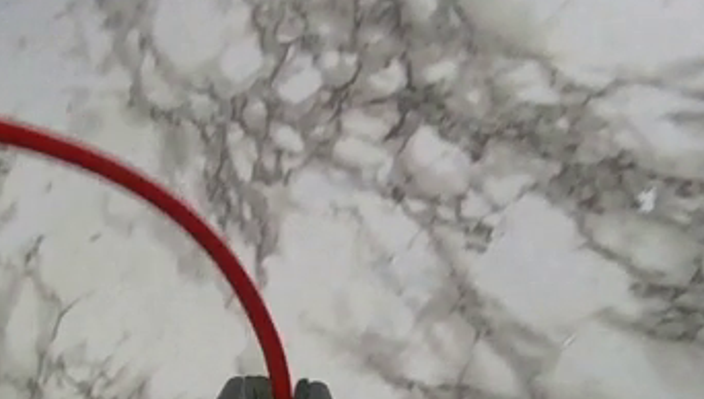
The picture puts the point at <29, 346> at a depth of 0.387 m.
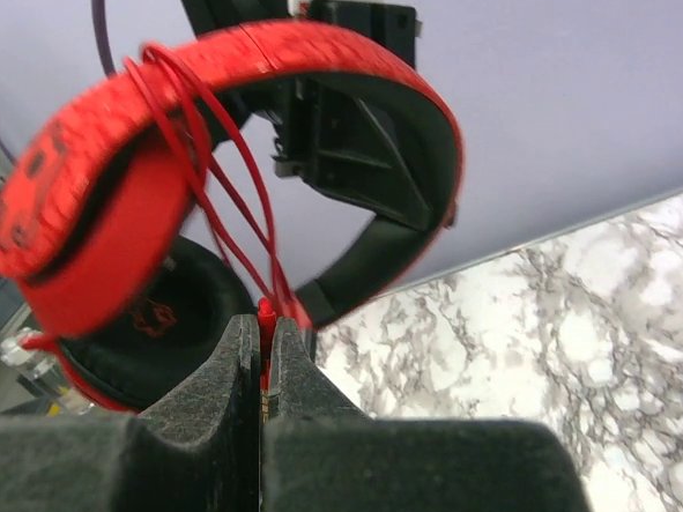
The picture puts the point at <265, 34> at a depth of 0.157 m.
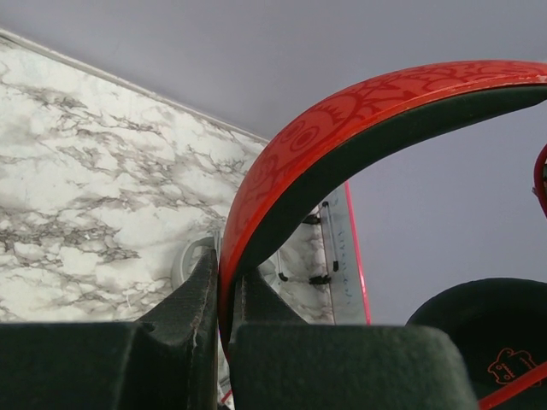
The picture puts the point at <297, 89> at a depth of 0.785 m.
